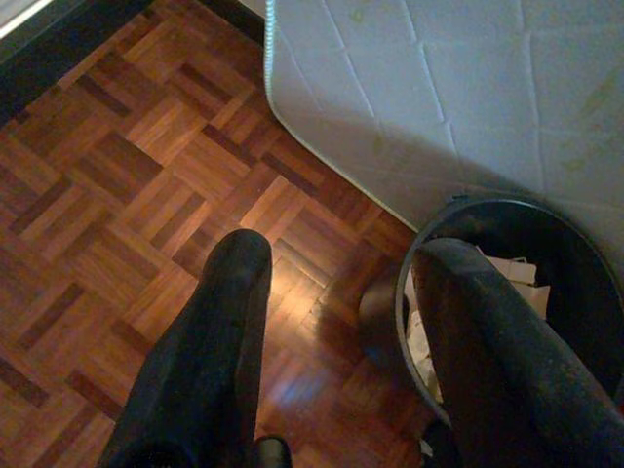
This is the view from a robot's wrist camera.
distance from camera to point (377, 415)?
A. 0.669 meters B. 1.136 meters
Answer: A. 0.669 meters
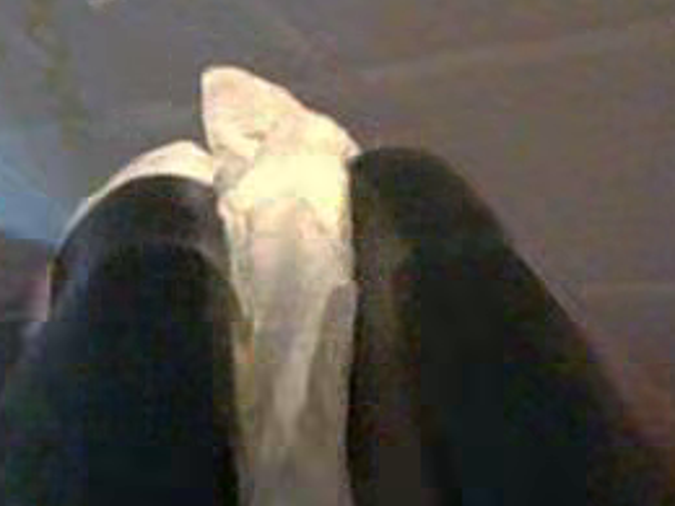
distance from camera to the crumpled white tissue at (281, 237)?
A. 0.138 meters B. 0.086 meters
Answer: B. 0.086 meters
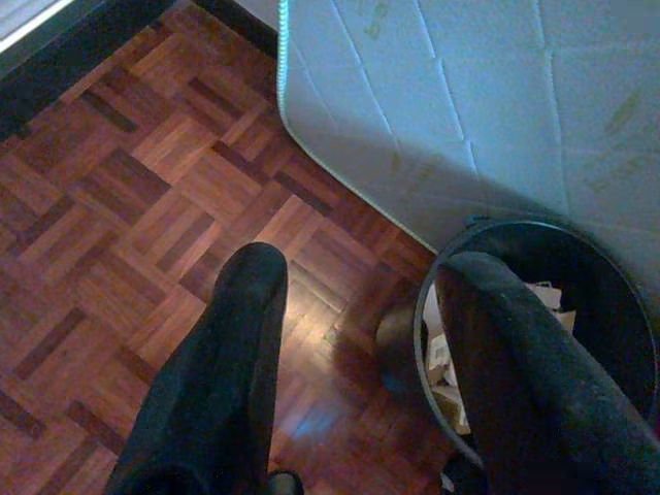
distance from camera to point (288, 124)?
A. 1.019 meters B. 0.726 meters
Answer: B. 0.726 meters
